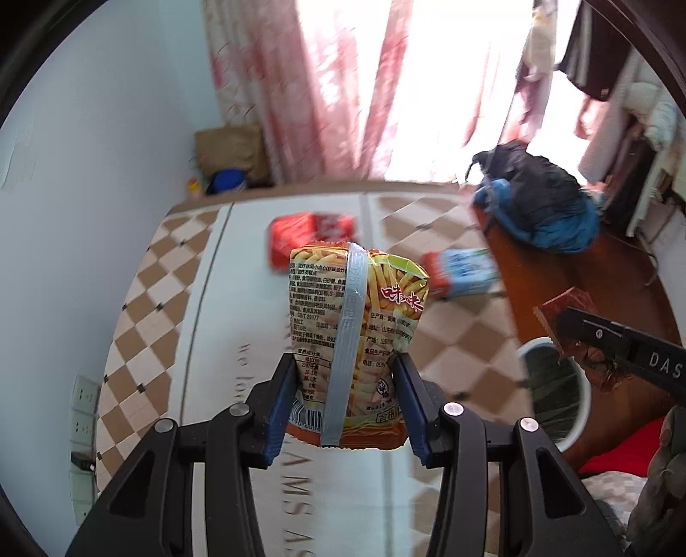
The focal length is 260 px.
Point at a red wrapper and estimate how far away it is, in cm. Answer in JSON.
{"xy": [291, 232], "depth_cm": 29.7}
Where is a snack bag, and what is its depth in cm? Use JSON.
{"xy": [356, 300], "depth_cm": 10.8}
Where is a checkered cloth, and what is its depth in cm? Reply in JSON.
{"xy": [134, 393], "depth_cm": 24.1}
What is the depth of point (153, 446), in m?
0.05
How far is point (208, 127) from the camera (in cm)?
85.6
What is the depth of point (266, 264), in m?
0.34
